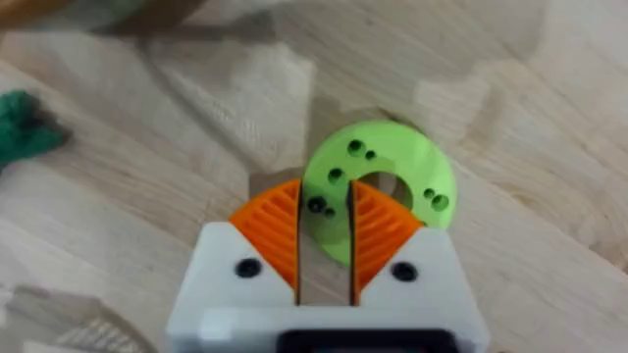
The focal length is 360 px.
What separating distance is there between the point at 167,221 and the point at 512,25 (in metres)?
0.23

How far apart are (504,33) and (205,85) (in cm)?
16.7

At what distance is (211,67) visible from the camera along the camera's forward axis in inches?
7.76

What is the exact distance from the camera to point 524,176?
0.22 m

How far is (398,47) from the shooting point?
7.72 inches

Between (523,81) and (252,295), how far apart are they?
185 mm

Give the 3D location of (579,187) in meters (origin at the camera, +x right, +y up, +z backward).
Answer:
(0.163, -0.010, -0.223)

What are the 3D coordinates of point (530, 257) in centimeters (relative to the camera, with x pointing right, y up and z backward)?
(14.0, -5.7, -23.7)

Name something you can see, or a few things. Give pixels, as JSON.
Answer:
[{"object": "green disc", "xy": [382, 186]}]

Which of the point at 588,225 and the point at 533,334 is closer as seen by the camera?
the point at 588,225

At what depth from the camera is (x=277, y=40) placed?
7.62 inches

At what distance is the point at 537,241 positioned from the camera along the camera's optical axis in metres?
0.23

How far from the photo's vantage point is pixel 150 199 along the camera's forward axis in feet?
0.72

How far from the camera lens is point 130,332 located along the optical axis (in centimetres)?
24.8

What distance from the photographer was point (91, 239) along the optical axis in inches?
8.91

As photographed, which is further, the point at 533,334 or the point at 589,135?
the point at 533,334

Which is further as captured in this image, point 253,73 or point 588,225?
point 588,225

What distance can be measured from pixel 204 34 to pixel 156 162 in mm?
79
